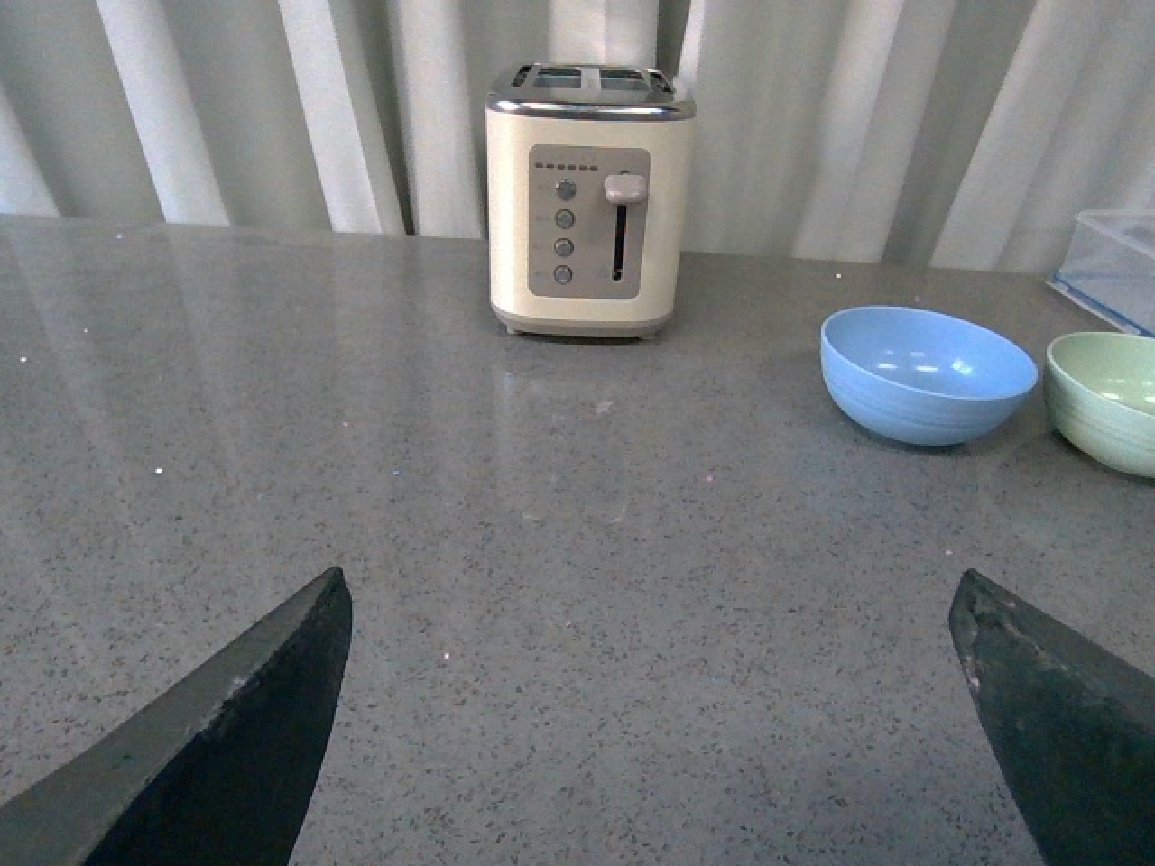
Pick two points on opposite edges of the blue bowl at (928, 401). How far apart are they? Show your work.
Real size ~ 12.7 cm
Edge pixels: (823, 376), (1036, 376)
Apparent size = 1036 - 823 = 213 px
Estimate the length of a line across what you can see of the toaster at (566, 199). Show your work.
Real size ~ 14.3 cm
Edge pixels: (487, 195), (684, 205)
Apparent size = sqrt((684 - 487)**2 + (205 - 195)**2) = 197 px
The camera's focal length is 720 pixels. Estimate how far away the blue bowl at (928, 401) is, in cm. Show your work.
Depth = focal length * real size / apparent size = 720 * 12.7 / 213 = 42.9 cm
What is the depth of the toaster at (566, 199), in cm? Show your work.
Depth = focal length * real size / apparent size = 720 * 14.3 / 197 = 52.3 cm
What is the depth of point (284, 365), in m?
0.538
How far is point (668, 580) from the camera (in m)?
0.356
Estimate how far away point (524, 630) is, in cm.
32.4
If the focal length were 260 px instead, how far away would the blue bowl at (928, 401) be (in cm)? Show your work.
Depth = focal length * real size / apparent size = 260 * 12.7 / 213 = 15.5 cm
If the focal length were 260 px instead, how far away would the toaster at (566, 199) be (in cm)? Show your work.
Depth = focal length * real size / apparent size = 260 * 14.3 / 197 = 18.9 cm
